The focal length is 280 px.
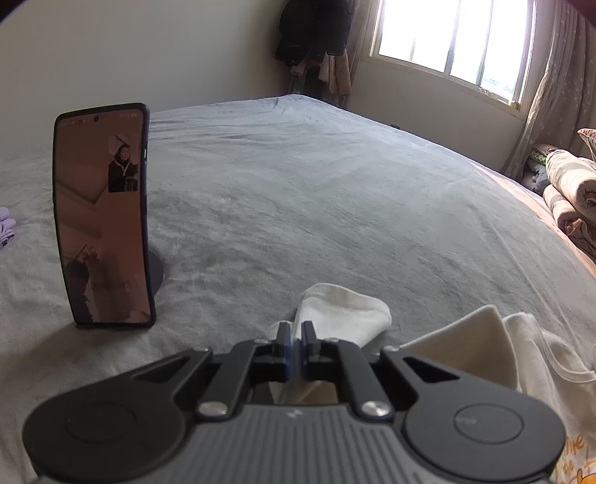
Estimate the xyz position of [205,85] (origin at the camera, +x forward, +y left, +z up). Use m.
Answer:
(1.510, 0.584, 1.175)

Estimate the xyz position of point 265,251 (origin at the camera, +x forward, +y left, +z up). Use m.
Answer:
(0.280, 0.028, 0.011)

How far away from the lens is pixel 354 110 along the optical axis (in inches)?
86.91

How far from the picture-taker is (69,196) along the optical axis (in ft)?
0.467

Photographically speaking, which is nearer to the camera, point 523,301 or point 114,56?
point 523,301

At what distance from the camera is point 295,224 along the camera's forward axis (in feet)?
1.080

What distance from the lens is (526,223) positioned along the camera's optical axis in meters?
0.562

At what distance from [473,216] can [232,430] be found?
58.6 centimetres

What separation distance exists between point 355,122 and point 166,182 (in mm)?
979

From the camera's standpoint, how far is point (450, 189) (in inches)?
22.88

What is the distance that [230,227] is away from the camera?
0.304 m

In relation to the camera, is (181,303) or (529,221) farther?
(529,221)

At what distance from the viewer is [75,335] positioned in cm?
16.5

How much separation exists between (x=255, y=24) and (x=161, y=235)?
214.0 cm

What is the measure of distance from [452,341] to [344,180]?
380 mm

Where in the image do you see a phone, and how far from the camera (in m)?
(102, 216), 0.155 m

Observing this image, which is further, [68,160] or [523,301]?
[523,301]

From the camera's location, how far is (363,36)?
1.754 m
